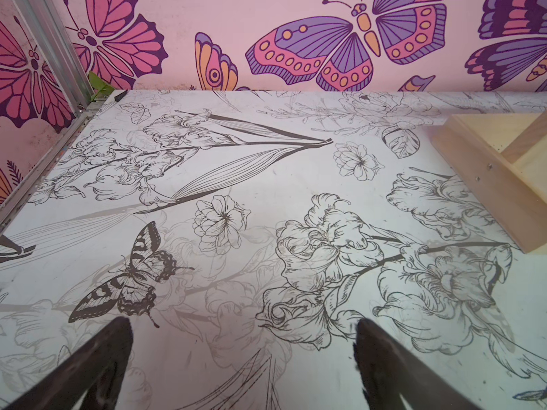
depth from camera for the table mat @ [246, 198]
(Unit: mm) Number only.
235

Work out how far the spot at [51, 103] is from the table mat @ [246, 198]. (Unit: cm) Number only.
36.2

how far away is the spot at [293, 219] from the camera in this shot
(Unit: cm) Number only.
22.5

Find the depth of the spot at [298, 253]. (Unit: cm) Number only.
20.3

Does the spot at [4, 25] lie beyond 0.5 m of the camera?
No

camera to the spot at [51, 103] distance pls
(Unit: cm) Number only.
31.8

